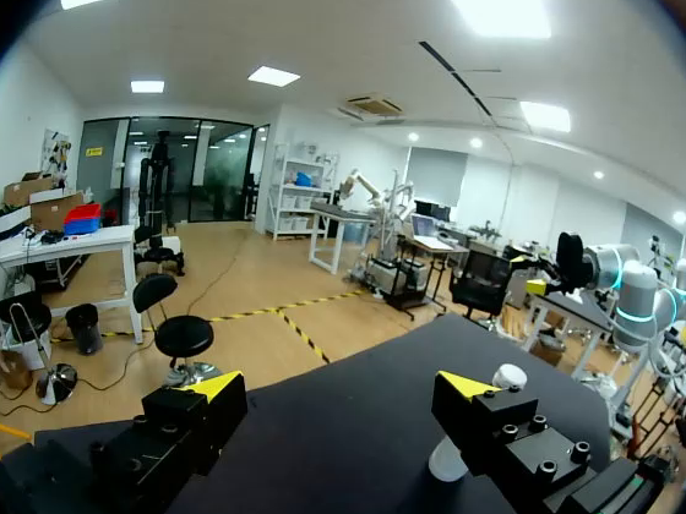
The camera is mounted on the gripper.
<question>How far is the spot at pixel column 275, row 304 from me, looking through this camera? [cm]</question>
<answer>It's about 226.6 centimetres away.</answer>
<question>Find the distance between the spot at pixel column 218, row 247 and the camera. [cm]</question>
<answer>That's 349.6 centimetres.</answer>
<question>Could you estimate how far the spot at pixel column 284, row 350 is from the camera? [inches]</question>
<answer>About 65.0 inches.</answer>
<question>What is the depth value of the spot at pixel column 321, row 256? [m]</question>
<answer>Roughly 3.782 metres.</answer>
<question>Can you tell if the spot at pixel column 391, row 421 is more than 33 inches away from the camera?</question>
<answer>no</answer>
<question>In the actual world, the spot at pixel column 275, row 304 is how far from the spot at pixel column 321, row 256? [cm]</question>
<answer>Looks like 160.5 centimetres.</answer>
